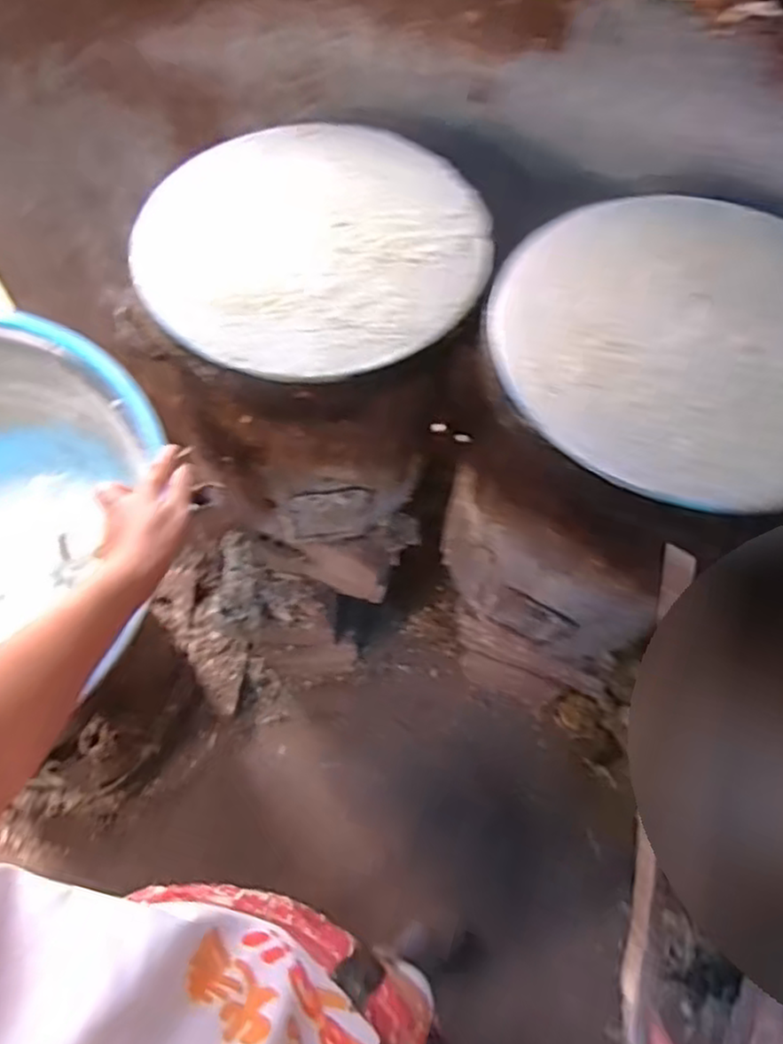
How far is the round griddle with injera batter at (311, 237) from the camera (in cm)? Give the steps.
Edges: (127, 253), (494, 253)
Real size ≈ 39.0 cm
Size in pixels = 494 - 127 = 367 px
Focal length ≈ 690 px
Depth = focal length · real size / size in pixels = 690 · 39.0 / 367 = 73.3 cm
